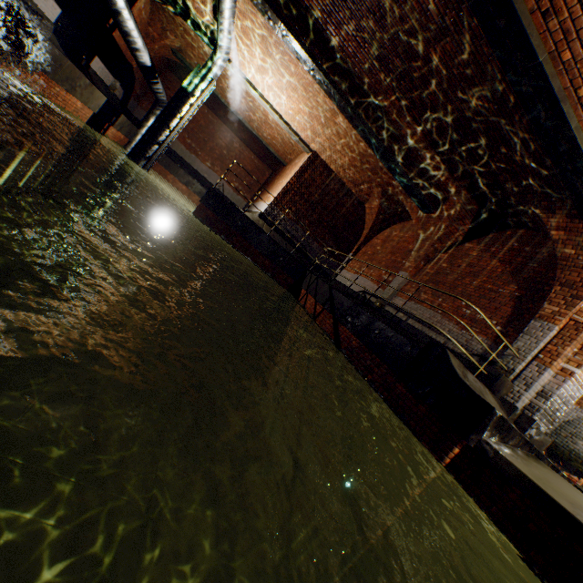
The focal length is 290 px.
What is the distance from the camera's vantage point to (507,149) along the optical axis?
21.1 feet

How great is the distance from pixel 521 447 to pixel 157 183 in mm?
21168

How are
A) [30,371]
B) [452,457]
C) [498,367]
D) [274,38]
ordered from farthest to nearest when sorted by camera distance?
1. [274,38]
2. [498,367]
3. [30,371]
4. [452,457]

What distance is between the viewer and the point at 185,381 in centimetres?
882

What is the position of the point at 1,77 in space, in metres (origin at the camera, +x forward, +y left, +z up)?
(6.59, 6.56, 4.83)

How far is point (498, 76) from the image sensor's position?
5.12 metres

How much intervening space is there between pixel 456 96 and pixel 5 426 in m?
10.4

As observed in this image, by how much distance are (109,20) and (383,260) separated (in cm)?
1499

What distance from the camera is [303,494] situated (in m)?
5.76

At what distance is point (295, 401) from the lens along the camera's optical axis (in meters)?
7.74

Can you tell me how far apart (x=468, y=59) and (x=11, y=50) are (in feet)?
31.0

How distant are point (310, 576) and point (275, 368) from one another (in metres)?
5.36

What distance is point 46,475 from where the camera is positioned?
4.39 m

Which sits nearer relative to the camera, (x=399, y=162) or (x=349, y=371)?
(x=349, y=371)

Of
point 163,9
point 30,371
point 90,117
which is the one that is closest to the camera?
point 30,371

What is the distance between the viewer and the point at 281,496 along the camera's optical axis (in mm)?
6145

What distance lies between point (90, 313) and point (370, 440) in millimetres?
8229

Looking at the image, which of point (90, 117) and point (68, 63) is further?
point (90, 117)

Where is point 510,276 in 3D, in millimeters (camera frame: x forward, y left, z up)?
(7820, -5877, 403)

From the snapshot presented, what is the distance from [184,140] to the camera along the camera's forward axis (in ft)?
67.6

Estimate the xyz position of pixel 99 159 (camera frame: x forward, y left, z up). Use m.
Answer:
(13.88, 9.13, 6.27)

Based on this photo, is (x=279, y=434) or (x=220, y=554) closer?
(x=220, y=554)

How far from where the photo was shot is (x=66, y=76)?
817 centimetres
